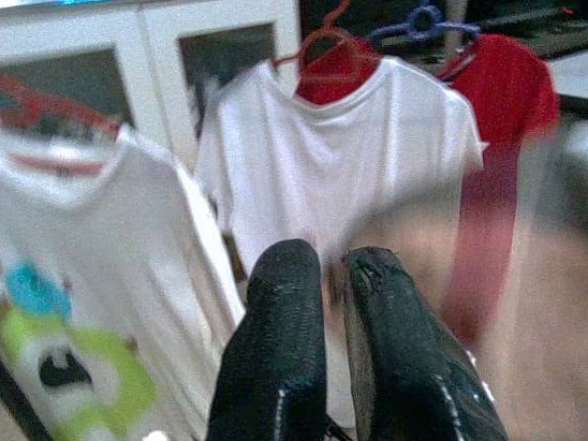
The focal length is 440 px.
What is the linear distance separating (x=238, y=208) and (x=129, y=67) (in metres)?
0.441

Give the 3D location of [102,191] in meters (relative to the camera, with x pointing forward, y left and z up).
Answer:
(0.426, 0.187, 0.028)

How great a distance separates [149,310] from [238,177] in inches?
9.88

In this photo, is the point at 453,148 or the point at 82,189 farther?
the point at 453,148

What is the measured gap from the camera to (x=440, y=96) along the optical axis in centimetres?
54.8

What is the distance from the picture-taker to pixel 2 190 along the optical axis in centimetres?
46.2

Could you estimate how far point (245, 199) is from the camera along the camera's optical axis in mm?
694

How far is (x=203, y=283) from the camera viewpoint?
444mm

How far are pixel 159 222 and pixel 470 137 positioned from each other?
40.6 cm

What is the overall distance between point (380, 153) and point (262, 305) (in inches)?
21.94

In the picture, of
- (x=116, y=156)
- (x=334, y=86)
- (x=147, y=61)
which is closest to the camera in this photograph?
(x=116, y=156)

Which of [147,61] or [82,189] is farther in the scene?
[147,61]

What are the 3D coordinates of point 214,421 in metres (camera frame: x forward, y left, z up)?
(0.061, 0.011, -0.028)

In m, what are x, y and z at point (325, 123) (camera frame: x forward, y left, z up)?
(0.594, -0.042, 0.130)

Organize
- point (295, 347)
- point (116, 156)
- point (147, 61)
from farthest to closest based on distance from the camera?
point (147, 61), point (116, 156), point (295, 347)

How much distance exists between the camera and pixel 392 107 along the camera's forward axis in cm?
56.8

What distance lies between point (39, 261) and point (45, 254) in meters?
0.018

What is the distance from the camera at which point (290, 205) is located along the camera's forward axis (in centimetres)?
68.6

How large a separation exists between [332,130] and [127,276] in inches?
12.67

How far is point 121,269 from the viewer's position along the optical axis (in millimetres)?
492

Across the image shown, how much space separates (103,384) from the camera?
650 mm

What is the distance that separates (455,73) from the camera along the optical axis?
2.072ft

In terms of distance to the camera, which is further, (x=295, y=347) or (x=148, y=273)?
(x=148, y=273)
